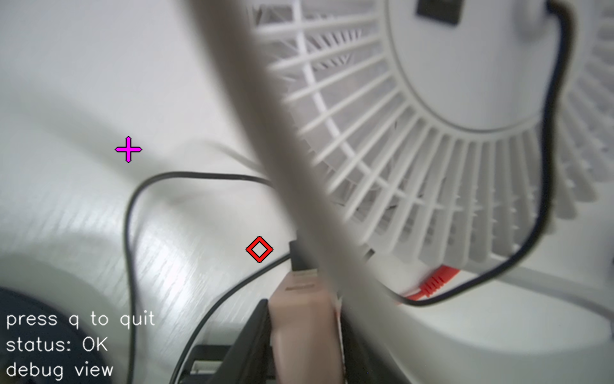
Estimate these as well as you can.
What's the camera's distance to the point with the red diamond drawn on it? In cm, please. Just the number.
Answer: 12.2
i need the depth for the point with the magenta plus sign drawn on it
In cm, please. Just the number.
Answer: 10.5
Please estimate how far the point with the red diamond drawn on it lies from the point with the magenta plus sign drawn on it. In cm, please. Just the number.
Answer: 8.0
